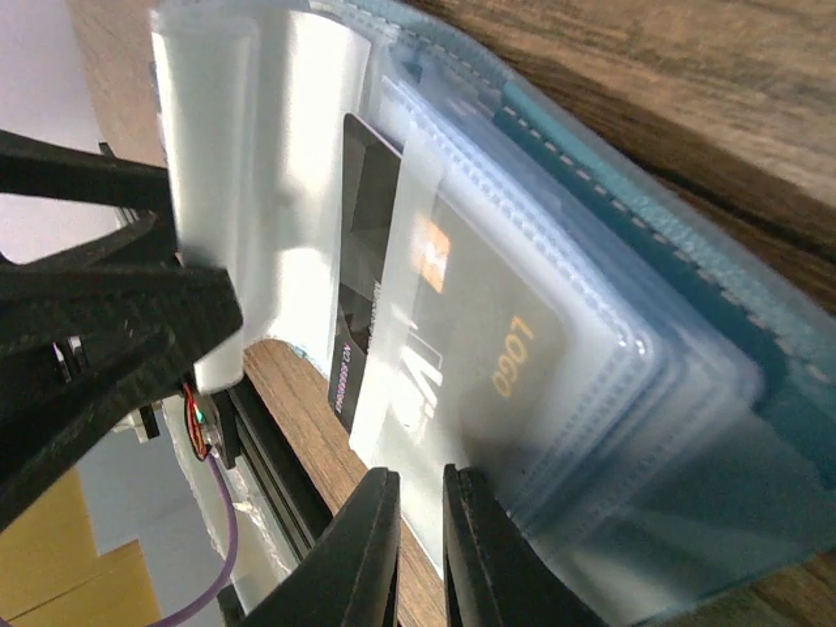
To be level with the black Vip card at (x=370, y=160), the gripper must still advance 1.4 cm.
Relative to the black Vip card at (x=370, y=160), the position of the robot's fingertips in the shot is lower.
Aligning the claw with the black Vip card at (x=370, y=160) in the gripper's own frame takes 0.9 cm to the left and 5.9 cm up.
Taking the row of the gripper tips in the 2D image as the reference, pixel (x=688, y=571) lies below it.
